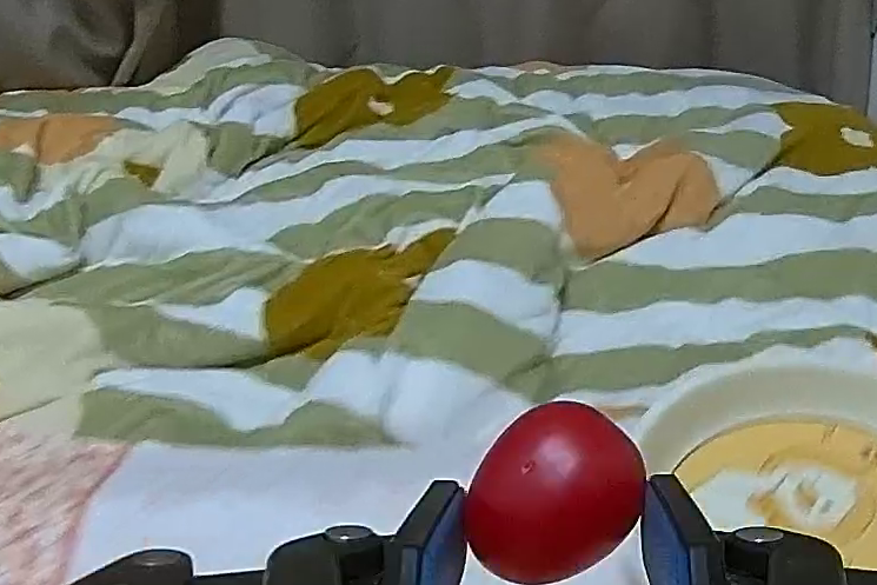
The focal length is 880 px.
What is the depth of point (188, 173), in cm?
102.4
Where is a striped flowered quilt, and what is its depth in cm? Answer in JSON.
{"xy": [259, 248], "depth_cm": 87.3}
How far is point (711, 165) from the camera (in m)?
1.036
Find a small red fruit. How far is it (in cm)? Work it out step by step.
Position in the image: (553, 498)
Opposite edges: (488, 570), (615, 424)
Span in pixels = sqrt((615 - 488)**2 + (570 - 424)**2) = 194 px
True span ~ 3.4 cm
Distance = focal length * true span / span in pixels = 880 * 3.4 / 194 = 15.4 cm
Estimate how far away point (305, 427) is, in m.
0.646
